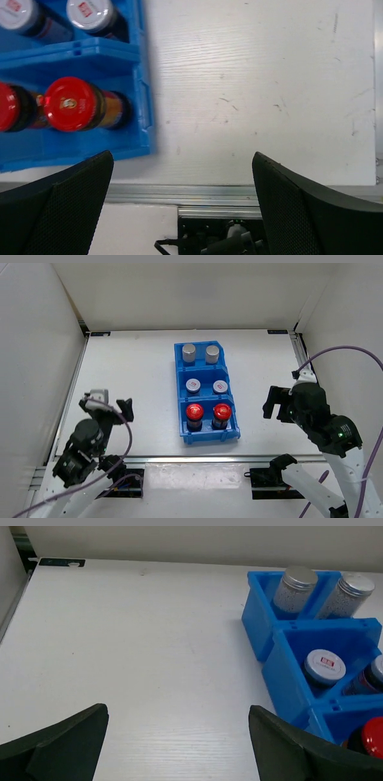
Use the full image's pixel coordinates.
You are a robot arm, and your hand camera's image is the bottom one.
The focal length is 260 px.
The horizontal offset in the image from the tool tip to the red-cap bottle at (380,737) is 0.227 meters right.
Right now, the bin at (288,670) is 0.292 meters from the gripper tips.
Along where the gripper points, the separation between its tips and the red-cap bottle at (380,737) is 0.052 meters.
